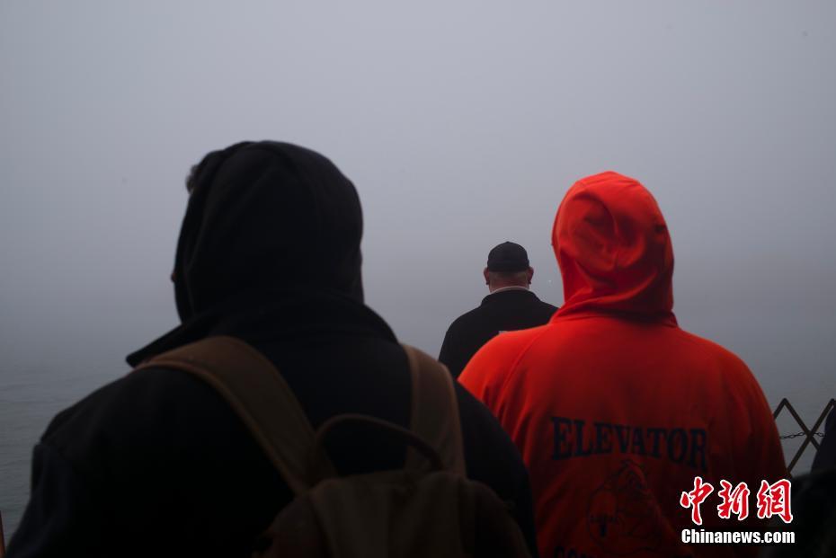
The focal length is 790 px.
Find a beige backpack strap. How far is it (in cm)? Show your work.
Pixel: (252, 399)
Edge pixels: (196, 343), (309, 485)
Size in pixels = sqrt((309 - 196)^2 + (485 - 343)^2) = 181 px
Real size: about 20.4 cm
Distance from the camera = focal length * real size / size in pixels = 790 * 20.4 / 181 = 89.0 cm
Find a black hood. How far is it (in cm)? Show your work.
Pixel: (266, 227)
Edge pixels: (178, 251), (358, 202)
Size in pixels = sqrt((358 - 178)^2 + (251 - 202)^2) = 187 px
Real size: about 23.6 cm
Distance from the camera = focal length * real size / size in pixels = 790 * 23.6 / 187 = 99.7 cm
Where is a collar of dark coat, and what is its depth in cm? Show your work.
Pixel: (271, 321)
Edge pixels: (126, 358), (382, 318)
Size in pixels = sqrt((382 - 126)^2 + (358 - 318)^2) = 259 px
Real size: about 32.0 cm
Distance from the camera = focal length * real size / size in pixels = 790 * 32.0 / 259 = 97.6 cm
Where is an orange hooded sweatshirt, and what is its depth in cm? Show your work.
Pixel: (624, 393)
Edge pixels: (581, 180), (659, 554)
Size in pixels = sqrt((659 - 581)^2 + (554 - 180)^2) = 382 px
Real size: about 69.2 cm
Distance from the camera = focal length * real size / size in pixels = 790 * 69.2 / 382 = 143.1 cm
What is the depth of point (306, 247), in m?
1.005
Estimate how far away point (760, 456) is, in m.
1.424
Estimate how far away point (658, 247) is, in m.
1.488
